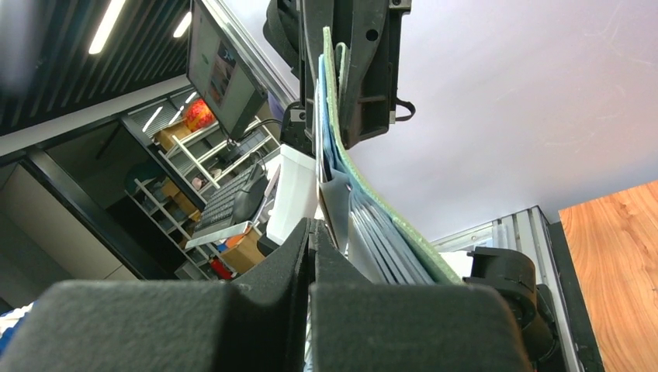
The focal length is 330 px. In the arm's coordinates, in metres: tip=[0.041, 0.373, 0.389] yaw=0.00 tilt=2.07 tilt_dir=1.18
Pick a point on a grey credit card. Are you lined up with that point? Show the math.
Grey credit card: at (335, 213)
Spot straight below the gripper: below the picture
Offset right in the picture ≈ 0.015 m
Offset up in the picture ≈ -0.013 m (as if seen from straight overhead; perspective puts the point's pixel above the landing spot)
Picture right, in the arm's axes = (cos(yaw), sin(yaw)) = (cos(0.00), sin(0.00)) = (1.000, 0.000)
Picture up, in the arm's axes = (-sin(yaw), cos(yaw)) = (0.000, 1.000)
Move = offset right × picture right + offset up × picture up = 0.015 × (1.000, 0.000) + (-0.013) × (0.000, 1.000) = (0.015, -0.013) m
New position = tip + move = (0.041, 0.373) + (0.015, -0.013) = (0.056, 0.360) m
Distance to move = √(0.015² + (-0.013)²) = 0.01985 m
Lined up (within 0.02 m)? 0.01985 < 0.02, so yes
